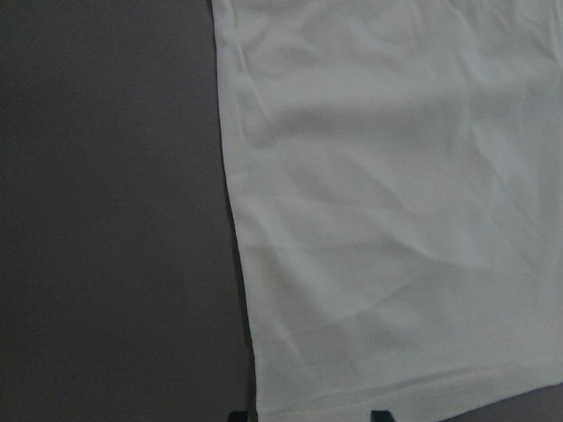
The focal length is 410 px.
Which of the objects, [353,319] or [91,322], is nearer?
[91,322]

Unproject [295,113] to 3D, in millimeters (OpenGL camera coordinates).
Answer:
(6, 45, -184)

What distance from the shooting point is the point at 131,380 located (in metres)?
0.16

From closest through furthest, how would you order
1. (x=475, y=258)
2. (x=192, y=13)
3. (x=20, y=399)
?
1. (x=20, y=399)
2. (x=192, y=13)
3. (x=475, y=258)

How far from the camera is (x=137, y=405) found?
16.4 cm

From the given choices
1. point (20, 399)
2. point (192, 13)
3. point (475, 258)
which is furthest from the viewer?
point (475, 258)

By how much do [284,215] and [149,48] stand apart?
91mm

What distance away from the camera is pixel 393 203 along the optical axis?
0.19 metres

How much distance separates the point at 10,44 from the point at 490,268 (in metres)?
0.23

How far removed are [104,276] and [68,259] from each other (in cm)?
1.5

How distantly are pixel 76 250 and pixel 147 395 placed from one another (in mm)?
65

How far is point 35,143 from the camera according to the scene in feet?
0.52

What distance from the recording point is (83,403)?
159mm

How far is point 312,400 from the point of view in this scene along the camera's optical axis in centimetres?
17.9

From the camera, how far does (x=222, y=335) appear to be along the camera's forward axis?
17.2 centimetres

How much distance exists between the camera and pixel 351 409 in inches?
7.15

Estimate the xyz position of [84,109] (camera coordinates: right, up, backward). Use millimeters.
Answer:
(-79, 42, -164)

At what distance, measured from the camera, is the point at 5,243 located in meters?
0.16

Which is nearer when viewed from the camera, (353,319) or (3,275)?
(3,275)

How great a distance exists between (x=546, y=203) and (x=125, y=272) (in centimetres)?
20.7

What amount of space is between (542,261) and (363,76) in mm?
131

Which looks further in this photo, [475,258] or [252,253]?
[475,258]

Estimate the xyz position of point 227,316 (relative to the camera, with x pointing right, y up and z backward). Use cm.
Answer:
(-2.3, -4.4, -17.3)
